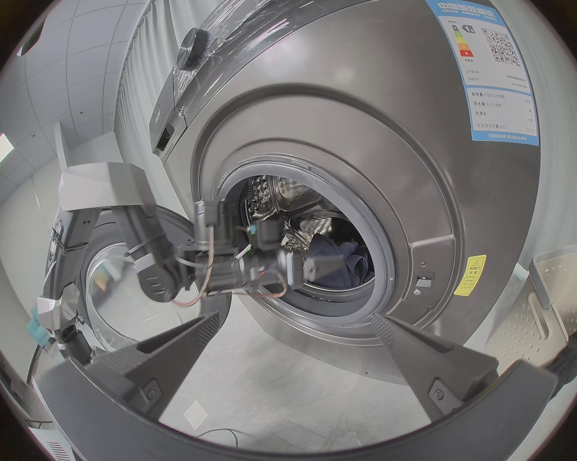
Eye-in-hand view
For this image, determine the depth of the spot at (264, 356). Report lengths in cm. It's 54.2cm away.
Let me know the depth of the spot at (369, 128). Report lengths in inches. Estimated at 4.1in.
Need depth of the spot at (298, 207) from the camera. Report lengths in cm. Looks like 57.5cm.
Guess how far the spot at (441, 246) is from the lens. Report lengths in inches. The camera is 4.4in from the spot at (441, 246).
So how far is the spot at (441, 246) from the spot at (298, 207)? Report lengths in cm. Around 48.3cm, point to point.
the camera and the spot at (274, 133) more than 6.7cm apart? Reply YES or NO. YES
